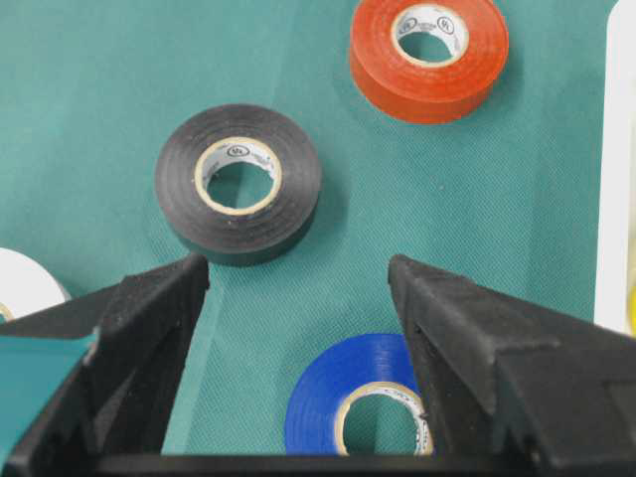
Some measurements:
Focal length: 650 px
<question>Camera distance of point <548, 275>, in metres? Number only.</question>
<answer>0.279</answer>
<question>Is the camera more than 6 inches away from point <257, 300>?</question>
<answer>yes</answer>
